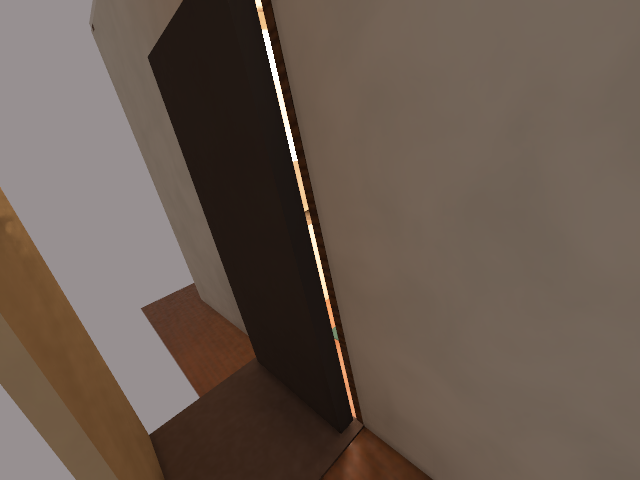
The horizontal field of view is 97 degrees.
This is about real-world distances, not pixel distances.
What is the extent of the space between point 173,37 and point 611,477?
2002mm

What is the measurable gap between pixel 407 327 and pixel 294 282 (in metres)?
0.496

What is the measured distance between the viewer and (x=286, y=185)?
1080 mm

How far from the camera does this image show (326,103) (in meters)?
0.886

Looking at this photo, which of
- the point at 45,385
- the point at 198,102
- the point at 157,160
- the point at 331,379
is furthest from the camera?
the point at 157,160

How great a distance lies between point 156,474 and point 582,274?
182.4 centimetres

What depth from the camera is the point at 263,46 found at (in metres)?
0.950

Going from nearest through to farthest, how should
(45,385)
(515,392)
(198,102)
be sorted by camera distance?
(45,385), (515,392), (198,102)

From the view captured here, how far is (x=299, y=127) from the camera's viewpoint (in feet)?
3.334

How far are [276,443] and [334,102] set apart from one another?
168.6cm

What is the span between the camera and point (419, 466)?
129.6 cm

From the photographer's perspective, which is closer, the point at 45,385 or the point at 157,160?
the point at 45,385

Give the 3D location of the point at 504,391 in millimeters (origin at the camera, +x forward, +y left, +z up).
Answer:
(817, -530, -435)

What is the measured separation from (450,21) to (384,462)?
169.8 centimetres

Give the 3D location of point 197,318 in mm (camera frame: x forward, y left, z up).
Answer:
(2968, 1280, -820)

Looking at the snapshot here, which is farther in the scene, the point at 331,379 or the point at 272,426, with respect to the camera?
the point at 272,426

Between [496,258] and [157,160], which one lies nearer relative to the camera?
[496,258]

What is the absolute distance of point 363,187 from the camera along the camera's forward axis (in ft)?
2.977

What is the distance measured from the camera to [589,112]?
19.04 inches

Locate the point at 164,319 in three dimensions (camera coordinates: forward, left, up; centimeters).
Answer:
(309.4, 169.3, -86.6)

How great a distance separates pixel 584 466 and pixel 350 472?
0.971 metres

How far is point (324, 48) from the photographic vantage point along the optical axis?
815mm

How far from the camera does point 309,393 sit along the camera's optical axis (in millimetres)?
1618
